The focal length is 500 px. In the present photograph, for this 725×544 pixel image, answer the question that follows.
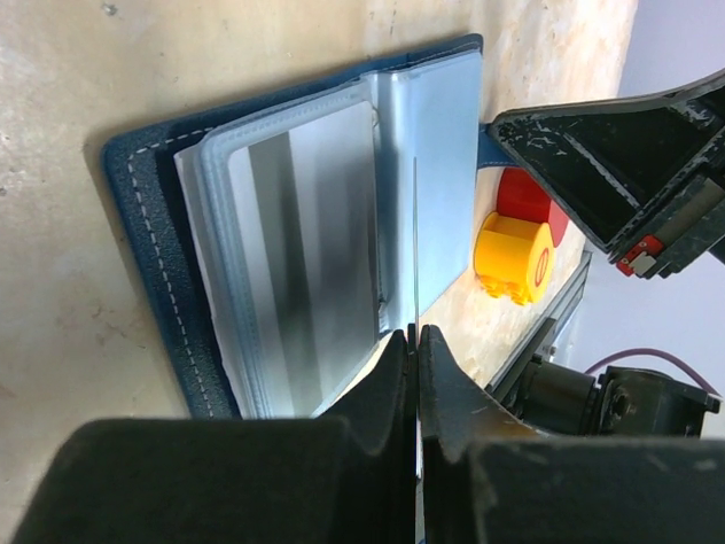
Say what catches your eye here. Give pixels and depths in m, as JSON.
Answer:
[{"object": "silver credit card", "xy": [302, 250], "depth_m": 0.130}]

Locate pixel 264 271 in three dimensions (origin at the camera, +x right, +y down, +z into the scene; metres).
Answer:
(-0.023, 0.000, 0.121)

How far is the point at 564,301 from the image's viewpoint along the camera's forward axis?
0.583m

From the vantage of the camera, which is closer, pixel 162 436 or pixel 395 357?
pixel 162 436

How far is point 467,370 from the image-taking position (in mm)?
320

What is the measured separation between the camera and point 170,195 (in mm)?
104

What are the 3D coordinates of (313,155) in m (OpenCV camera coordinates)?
(-0.012, -0.029, 0.126)

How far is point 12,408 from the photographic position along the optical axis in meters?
0.093

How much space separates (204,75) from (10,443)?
0.078 metres

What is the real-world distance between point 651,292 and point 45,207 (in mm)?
724

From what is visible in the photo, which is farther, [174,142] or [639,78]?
[639,78]

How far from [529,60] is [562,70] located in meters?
0.078

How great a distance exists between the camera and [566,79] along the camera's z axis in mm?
342

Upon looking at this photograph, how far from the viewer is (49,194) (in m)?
0.089

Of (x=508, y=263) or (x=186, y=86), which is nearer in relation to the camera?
(x=186, y=86)

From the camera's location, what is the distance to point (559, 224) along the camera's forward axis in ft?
0.960

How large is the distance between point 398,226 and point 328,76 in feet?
0.178

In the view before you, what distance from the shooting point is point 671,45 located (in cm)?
54.4
